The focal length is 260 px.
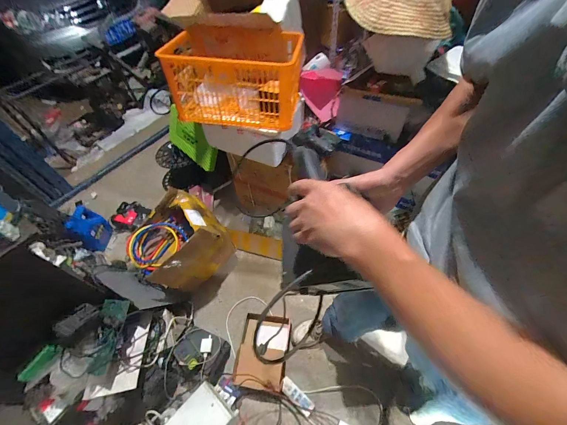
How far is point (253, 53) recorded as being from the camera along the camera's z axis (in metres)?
1.204

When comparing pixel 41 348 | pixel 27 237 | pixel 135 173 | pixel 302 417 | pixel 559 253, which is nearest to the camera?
pixel 559 253

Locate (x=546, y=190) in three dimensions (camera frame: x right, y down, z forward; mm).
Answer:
(211, -17, 211)

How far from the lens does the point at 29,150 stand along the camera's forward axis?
5.627ft

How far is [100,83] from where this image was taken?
2.176m

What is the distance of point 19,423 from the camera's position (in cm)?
114.6

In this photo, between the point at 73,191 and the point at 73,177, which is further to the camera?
the point at 73,177

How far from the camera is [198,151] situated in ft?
5.403

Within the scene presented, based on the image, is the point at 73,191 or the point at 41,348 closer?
the point at 41,348

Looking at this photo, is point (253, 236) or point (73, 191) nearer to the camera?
point (253, 236)

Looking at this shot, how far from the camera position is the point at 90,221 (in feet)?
4.973

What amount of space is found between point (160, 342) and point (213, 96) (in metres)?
1.008

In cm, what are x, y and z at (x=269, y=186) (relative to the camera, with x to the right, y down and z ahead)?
(-8.1, -14.8, 145.8)

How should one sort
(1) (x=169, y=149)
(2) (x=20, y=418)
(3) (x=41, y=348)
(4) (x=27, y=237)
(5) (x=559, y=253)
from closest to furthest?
1. (5) (x=559, y=253)
2. (4) (x=27, y=237)
3. (3) (x=41, y=348)
4. (2) (x=20, y=418)
5. (1) (x=169, y=149)

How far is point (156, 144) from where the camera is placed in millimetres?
2103

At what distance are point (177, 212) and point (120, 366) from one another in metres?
0.708

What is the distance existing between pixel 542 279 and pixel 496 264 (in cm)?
4.2

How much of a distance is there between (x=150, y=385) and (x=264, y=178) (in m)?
1.018

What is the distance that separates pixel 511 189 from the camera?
0.239 meters

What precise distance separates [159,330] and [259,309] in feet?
1.478

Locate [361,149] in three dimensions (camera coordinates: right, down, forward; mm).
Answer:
(363, -294, 1226)

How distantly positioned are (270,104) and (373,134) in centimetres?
55.7

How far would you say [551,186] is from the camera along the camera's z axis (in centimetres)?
20.7
